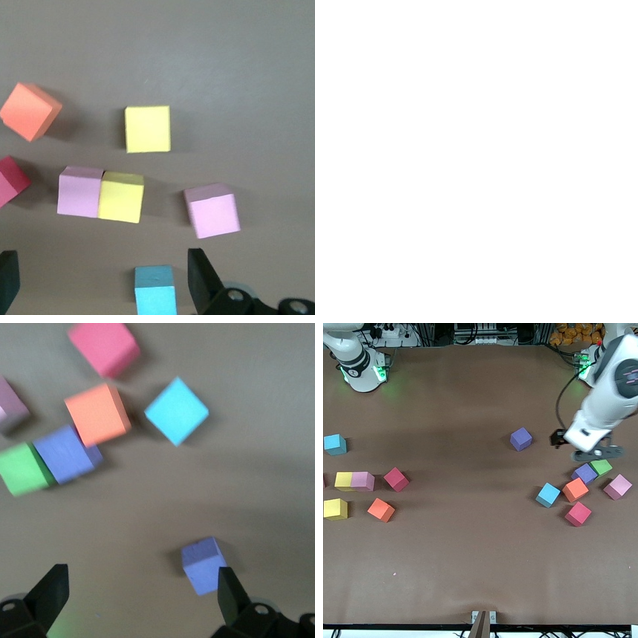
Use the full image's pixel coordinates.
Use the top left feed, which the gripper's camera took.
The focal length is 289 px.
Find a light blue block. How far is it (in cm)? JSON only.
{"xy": [154, 292], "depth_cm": 43.8}
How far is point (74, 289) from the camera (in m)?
0.510
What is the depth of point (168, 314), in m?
0.443
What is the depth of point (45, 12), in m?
0.431
